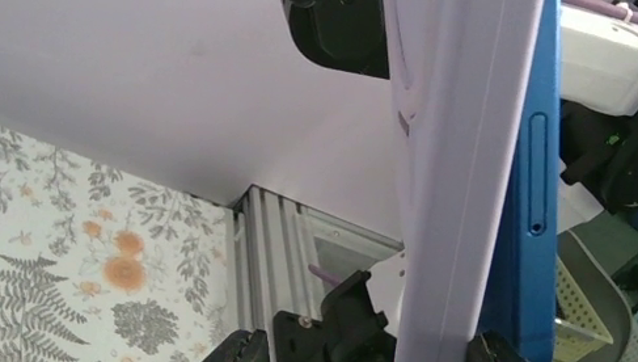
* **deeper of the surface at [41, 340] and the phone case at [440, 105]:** surface at [41, 340]
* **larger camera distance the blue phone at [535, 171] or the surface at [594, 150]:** surface at [594, 150]
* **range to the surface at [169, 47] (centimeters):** 65
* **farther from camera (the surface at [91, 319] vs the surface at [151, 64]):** surface at [151, 64]
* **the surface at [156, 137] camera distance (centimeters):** 71
